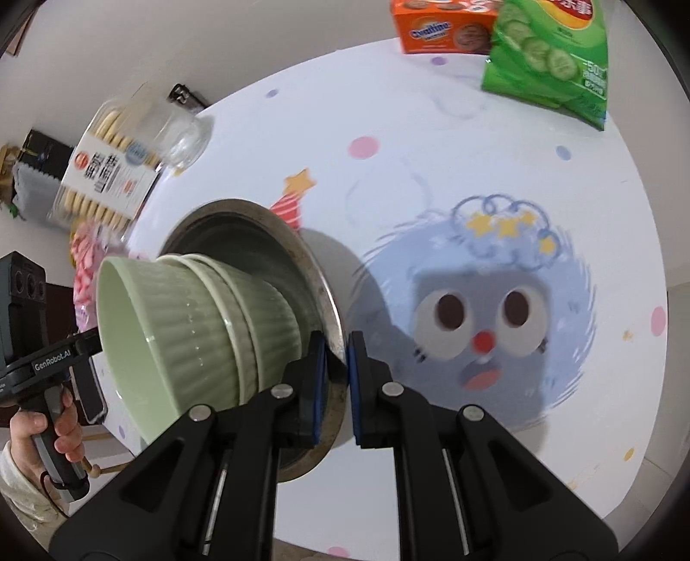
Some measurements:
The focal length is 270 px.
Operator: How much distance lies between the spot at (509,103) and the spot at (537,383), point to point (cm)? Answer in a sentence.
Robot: The Euclidean distance from the spot at (509,103) to the spot at (537,383) measures 22.8 centimeters.
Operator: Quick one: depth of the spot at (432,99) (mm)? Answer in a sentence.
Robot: The camera is separated from the spot at (432,99) by 189 millimeters.
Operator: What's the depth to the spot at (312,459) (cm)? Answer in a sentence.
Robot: The spot at (312,459) is at a depth of 11.5 centimeters.
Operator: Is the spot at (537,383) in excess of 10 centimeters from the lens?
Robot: Yes
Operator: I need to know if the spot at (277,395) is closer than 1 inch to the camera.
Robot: No
